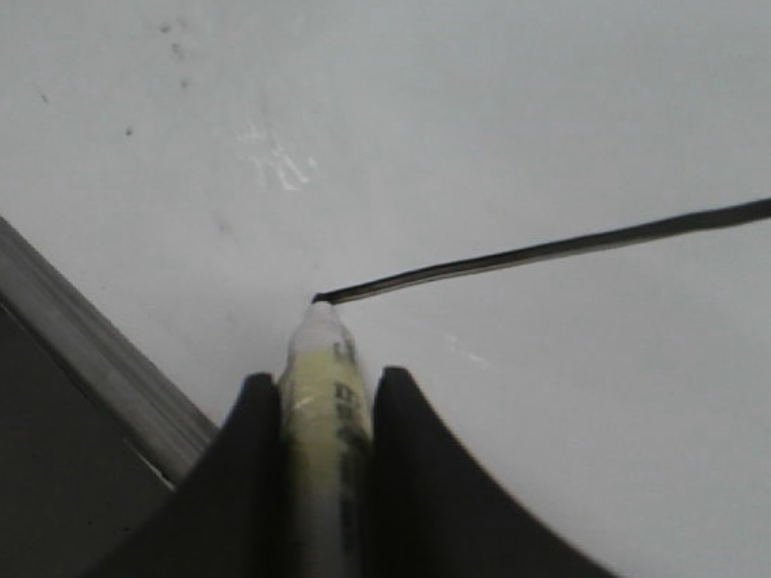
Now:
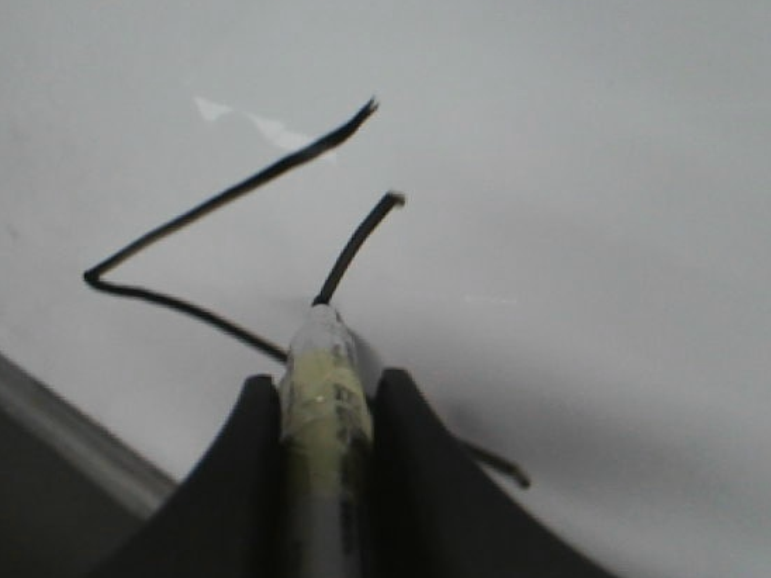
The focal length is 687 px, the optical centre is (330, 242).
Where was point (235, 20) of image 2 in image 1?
[648, 43]
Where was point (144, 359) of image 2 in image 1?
hidden
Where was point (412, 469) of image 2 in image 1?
on the gripper
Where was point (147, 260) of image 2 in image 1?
[421, 303]
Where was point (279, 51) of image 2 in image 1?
[708, 92]
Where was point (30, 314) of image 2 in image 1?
[223, 330]
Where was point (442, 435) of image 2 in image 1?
on the gripper
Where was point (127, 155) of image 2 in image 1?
[429, 171]
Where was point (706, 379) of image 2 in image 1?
out of view
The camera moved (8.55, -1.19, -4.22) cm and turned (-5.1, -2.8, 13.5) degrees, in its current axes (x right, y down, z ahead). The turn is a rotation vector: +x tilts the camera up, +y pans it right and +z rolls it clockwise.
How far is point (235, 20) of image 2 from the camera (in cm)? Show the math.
Same point in image 1: (648, 43)
Lens distortion: small
Without the rotation = (648, 43) rotated by (5.1, 2.8, -13.5) degrees = (635, -108)
Shift in x = 635 - 235 = 400 px
Pixels from centre = 635 - 330 = 305 px
Depth = (focal length * move right - pixels from centre * move ahead) / shift = (687 * 8.55 - 305 * (-4.22)) / 400 = (5873.85 - (-1287.1)) / 400 = 7160.95 / 400 = 17.9 cm
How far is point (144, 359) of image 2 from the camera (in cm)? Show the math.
Same point in image 1: hidden, so can't triangulate
Depth by eye ≈ 21.1 cm
